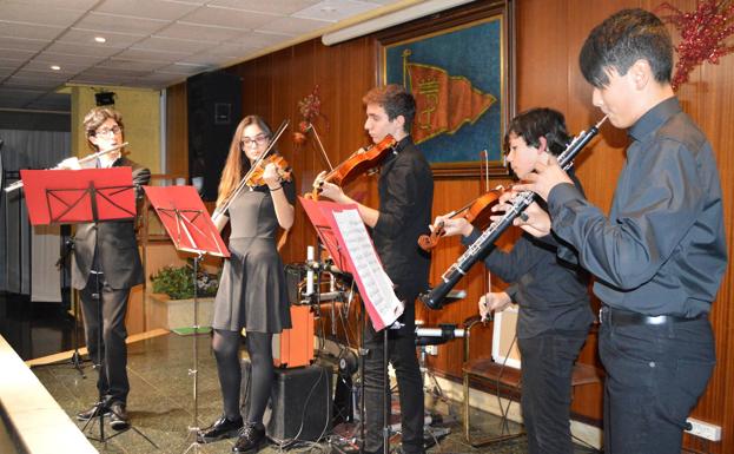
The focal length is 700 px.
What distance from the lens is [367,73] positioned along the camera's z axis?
18.4ft

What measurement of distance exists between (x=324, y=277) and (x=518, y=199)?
11.5 ft

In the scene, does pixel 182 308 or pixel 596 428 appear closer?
pixel 596 428

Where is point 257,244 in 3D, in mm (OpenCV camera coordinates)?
(-540, 87, 3432)

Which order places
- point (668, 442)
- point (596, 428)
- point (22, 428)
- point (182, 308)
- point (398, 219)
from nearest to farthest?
point (668, 442)
point (22, 428)
point (398, 219)
point (596, 428)
point (182, 308)

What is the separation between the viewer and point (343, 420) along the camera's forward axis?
388cm

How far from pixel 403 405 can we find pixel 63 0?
394cm

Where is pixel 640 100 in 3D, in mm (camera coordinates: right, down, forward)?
(657, -303, 1675)

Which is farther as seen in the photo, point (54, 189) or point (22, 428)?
point (54, 189)

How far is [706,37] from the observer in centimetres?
321

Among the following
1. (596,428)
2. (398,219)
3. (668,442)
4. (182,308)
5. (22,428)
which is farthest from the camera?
(182,308)

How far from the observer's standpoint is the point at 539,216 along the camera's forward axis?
2.17m

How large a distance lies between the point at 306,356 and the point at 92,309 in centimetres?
127

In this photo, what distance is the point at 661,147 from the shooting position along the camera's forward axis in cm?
160

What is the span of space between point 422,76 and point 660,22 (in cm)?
331

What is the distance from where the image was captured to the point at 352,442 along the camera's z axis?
3.52m

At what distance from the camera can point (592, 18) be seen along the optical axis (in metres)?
3.77

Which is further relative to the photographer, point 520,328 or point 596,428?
point 596,428

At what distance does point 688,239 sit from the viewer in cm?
162

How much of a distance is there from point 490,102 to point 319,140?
207cm

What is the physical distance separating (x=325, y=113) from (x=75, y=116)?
474 centimetres

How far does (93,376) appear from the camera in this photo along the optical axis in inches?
200

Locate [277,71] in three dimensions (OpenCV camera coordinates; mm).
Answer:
(-885, -1536, 6883)
